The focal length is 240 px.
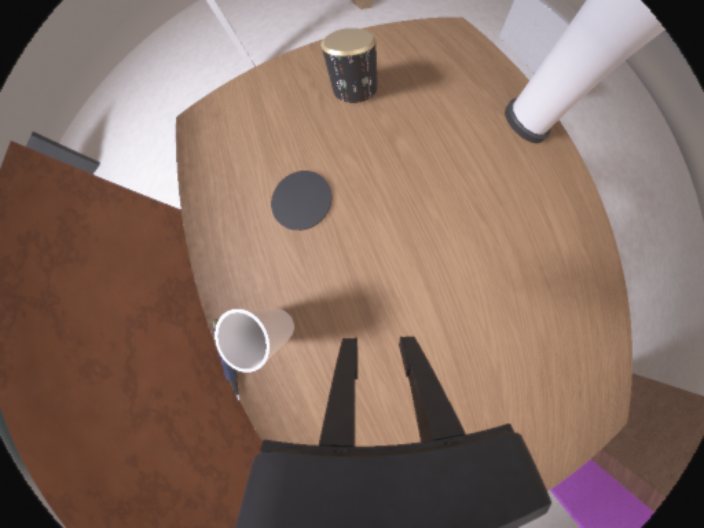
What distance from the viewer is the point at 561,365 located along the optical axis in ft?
0.875

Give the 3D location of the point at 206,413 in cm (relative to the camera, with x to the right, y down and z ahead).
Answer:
(-40.4, 41.5, 50.4)

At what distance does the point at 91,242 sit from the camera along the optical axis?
1.086 ft

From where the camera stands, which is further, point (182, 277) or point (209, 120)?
point (182, 277)

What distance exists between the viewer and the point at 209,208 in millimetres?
344

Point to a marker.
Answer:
(228,370)

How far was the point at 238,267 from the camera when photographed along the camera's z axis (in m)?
0.330

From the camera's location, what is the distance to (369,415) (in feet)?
0.968

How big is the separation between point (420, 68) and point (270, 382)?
58.0cm

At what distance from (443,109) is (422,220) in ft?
0.653

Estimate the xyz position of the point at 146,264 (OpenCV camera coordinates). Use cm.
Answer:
(-57.4, 0.2, 51.0)

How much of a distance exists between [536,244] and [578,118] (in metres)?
1.653

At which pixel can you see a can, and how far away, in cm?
(351, 63), 24.3 cm

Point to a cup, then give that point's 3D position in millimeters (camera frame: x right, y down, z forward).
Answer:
(249,338), at (-127, 93, 273)

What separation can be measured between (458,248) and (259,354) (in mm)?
283

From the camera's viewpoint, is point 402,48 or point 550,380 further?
point 402,48

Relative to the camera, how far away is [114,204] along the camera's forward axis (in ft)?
1.395

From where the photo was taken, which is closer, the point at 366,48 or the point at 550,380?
the point at 366,48

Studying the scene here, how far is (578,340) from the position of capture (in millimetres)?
266

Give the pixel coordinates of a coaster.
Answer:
(301, 200)

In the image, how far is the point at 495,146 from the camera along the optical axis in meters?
0.305
